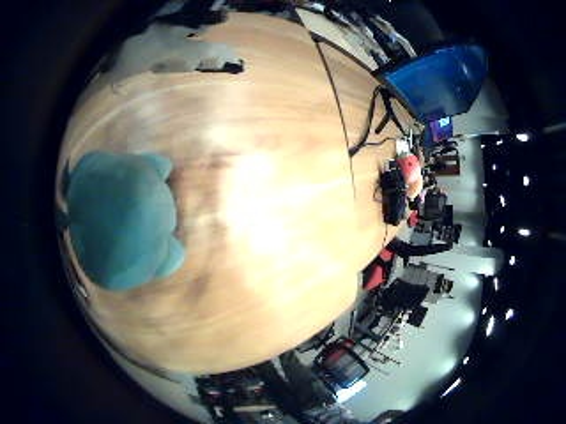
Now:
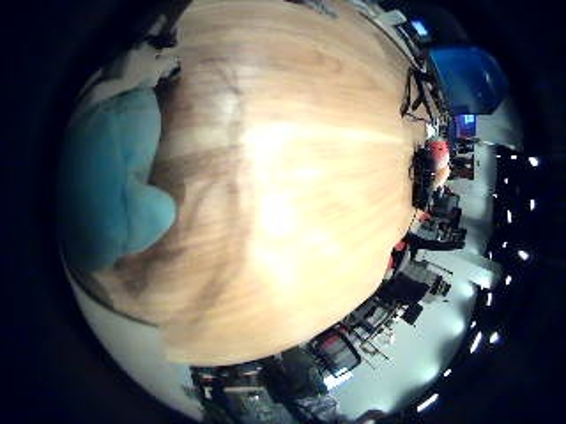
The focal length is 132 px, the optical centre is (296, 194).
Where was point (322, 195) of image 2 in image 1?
[270, 243]
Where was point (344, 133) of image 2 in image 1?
[282, 199]
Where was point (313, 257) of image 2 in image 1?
[272, 281]
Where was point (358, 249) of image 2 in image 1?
[313, 274]
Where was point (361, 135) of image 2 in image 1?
[299, 194]
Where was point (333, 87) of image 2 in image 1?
[272, 166]
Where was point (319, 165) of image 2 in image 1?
[264, 225]
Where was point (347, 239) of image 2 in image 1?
[299, 268]
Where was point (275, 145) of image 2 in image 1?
[233, 220]
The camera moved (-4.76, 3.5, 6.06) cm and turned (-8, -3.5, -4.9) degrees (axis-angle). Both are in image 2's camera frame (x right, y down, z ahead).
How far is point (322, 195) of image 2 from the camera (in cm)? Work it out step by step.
In image 1: (270, 243)
Lens distortion: small
Corrected for the turn = (270, 243) rotated by (8, 3.5, 4.9) degrees = (276, 221)
Disparity in x = 276 − 322 = -46 px
Pixels from centre = 276 − 296 = -20 px
Depth = (focal length × move right − pixels from centre × move ahead) ÷ disparity = (132 × (-4.76) − (-20) × 6.06) ÷ (-46) = (-628.32 − (-121.2)) ÷ (-46) = -507.12 ÷ (-46) = 11.0 cm
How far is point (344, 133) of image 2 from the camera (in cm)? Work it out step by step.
In image 1: (282, 199)
Lens distortion: too large to triangulate
Depth by eye ≈ 10.5 cm
